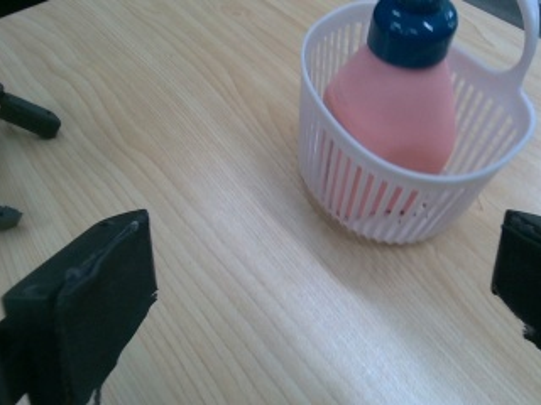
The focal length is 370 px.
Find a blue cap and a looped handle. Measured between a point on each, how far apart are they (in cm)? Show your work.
Blue cap: at (413, 29), depth ≈ 15.5 cm
Looped handle: at (528, 32), depth ≈ 16.8 cm
Offset in the image plane ≈ 5.8 cm
Depth offset = 16.8 − 15.5 = 1.3 cm
Total distance = √(offset in the image plane² + depth offset²) = √(5.8² + 1.3²) = 5.9 cm
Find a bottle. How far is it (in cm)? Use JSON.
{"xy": [393, 105], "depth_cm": 17.6}
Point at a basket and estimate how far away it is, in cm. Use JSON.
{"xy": [404, 203], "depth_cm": 18.7}
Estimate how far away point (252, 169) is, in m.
0.280
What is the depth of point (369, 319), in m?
0.219
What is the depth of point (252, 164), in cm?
28.2
